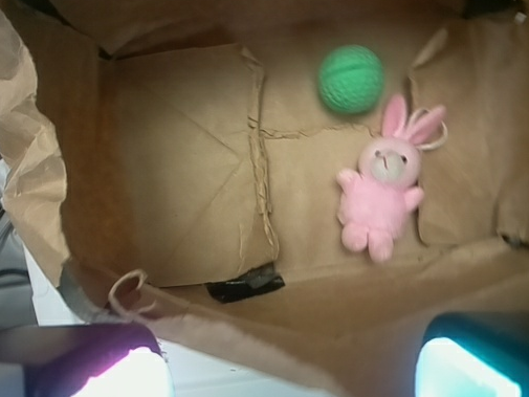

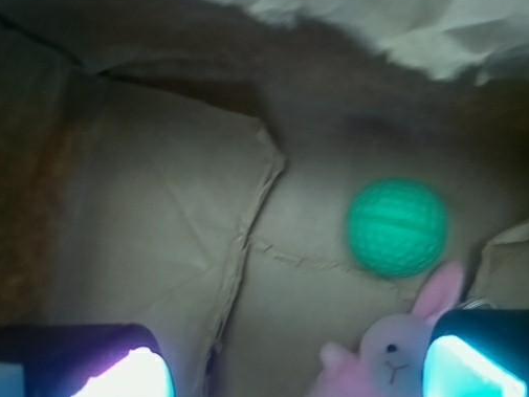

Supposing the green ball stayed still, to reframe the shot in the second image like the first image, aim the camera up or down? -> Down
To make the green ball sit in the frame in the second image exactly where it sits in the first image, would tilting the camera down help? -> Yes
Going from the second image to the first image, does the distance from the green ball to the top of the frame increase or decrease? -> Decrease
